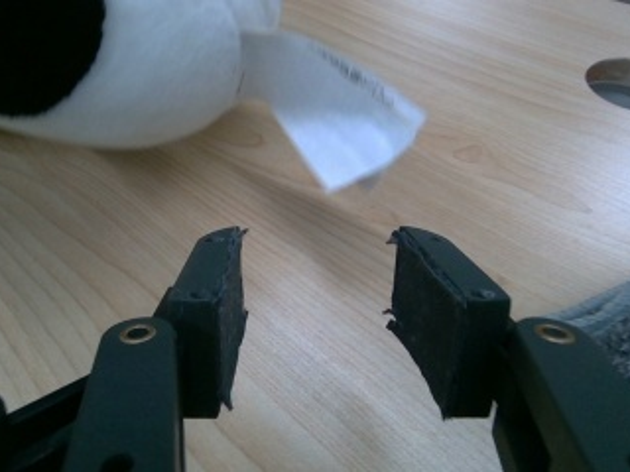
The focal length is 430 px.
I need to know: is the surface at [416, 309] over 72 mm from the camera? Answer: Yes
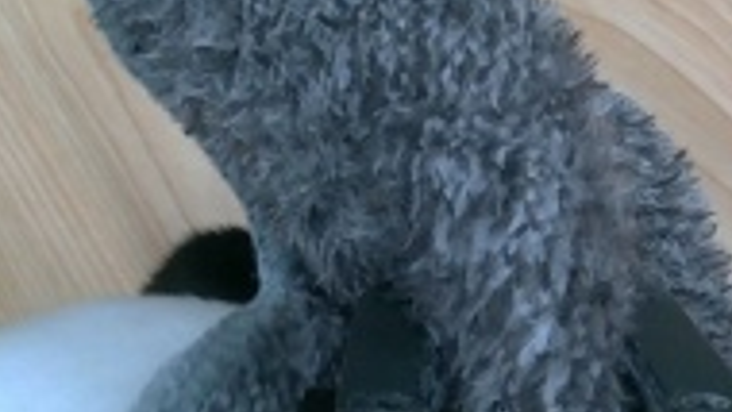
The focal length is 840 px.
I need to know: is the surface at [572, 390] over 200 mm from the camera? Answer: No
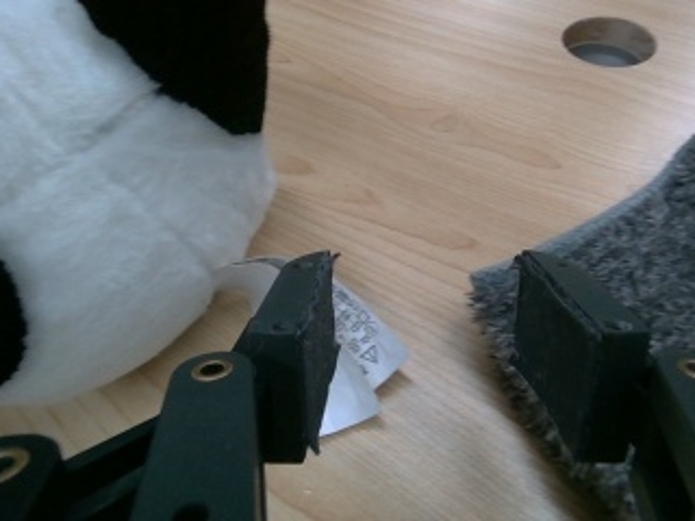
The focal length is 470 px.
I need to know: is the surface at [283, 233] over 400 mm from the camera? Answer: No
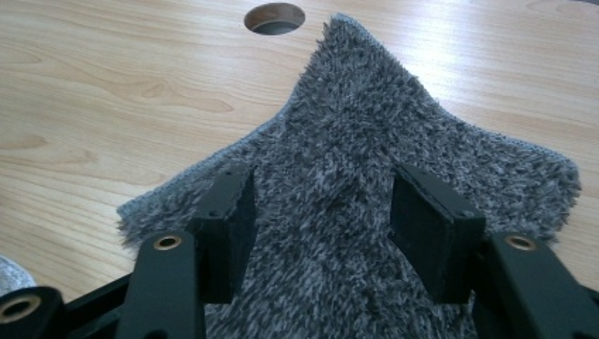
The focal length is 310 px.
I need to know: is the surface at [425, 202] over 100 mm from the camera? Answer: No
